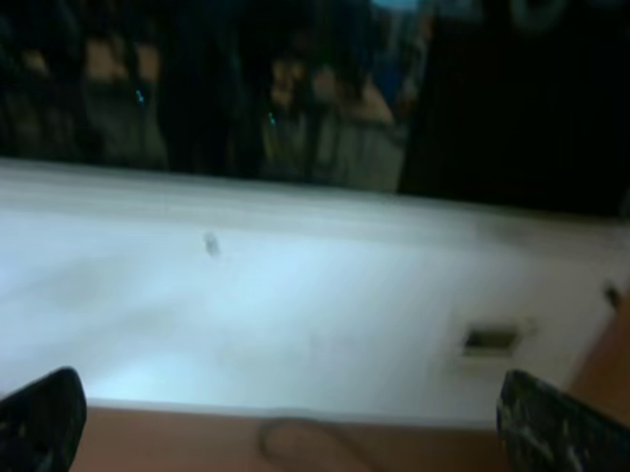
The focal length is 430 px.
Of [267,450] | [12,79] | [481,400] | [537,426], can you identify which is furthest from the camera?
[481,400]

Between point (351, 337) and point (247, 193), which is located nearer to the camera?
point (247, 193)

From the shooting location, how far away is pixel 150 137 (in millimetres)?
558

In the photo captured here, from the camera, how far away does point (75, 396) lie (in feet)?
0.291

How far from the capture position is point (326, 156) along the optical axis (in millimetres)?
596

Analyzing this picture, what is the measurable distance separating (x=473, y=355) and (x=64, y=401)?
66.9 centimetres

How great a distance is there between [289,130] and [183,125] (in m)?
0.141

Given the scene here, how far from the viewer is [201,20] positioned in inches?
19.54

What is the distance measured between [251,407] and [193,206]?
38.0 centimetres

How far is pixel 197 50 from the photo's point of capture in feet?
1.678

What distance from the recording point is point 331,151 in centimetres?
59.4

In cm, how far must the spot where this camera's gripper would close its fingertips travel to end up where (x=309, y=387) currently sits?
62.6

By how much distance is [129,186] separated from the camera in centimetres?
49.7

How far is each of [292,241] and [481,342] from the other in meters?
0.338

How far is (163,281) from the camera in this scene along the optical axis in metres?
0.552

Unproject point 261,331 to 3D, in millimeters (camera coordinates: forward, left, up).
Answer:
(612, 77, -137)

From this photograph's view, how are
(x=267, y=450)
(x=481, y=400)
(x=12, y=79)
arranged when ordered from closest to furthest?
(x=12, y=79)
(x=267, y=450)
(x=481, y=400)

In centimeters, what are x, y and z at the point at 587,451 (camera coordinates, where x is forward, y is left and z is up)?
(6.9, -4.3, -3.4)

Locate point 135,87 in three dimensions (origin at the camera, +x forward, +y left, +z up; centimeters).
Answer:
(52.5, 22.7, 18.8)

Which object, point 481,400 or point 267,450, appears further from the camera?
point 481,400

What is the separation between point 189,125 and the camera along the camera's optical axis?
556 mm

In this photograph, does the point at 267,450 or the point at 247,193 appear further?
the point at 267,450

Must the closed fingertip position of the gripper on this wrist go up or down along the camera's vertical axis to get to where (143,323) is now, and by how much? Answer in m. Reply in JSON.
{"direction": "down", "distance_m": 0.089}

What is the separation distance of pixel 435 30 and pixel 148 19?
346 mm

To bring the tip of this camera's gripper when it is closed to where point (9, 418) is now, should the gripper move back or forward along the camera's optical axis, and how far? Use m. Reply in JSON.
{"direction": "back", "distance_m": 0.026}

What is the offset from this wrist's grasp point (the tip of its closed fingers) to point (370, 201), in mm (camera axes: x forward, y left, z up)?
(445, -74, 78)

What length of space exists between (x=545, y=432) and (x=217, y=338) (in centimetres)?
57.8
